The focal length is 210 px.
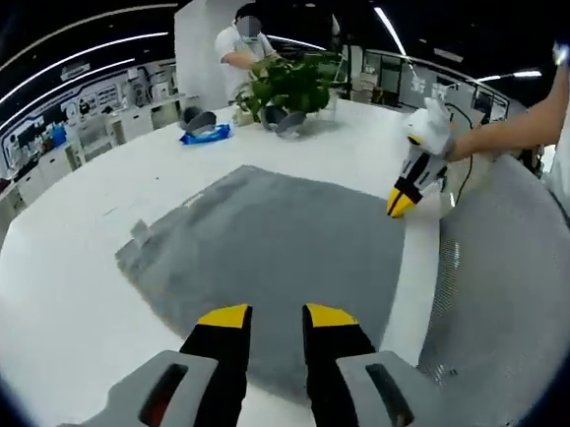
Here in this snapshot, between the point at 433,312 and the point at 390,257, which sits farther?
the point at 390,257

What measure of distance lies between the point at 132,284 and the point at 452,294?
0.42 meters

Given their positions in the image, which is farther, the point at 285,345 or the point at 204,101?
the point at 204,101

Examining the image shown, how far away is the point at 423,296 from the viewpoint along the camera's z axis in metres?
0.21

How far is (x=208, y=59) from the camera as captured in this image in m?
2.30

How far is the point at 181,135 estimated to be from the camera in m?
0.72

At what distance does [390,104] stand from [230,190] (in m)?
7.48

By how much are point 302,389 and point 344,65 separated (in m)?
2.14

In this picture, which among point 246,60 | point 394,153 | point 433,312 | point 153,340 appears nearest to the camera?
point 153,340

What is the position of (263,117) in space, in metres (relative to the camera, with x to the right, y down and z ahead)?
(-0.077, -0.337, 0.678)

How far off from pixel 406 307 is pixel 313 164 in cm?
37.2

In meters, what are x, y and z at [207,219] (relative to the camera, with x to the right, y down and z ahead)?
(-0.124, 0.010, 0.318)

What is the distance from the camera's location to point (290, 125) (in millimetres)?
608

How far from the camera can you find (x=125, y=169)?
1.631 ft

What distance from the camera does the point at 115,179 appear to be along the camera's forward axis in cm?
44.9

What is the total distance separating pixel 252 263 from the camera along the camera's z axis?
0.25 meters

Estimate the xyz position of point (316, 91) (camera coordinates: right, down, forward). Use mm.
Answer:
(109, -426, 632)

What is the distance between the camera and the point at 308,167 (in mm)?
469

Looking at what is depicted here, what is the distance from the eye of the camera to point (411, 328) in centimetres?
17.7

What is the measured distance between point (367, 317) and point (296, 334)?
0.259ft

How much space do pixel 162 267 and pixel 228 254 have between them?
9.5 centimetres

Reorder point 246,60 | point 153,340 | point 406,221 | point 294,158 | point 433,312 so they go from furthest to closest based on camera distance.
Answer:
point 246,60 > point 294,158 > point 406,221 > point 433,312 > point 153,340

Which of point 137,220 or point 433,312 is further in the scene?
point 137,220
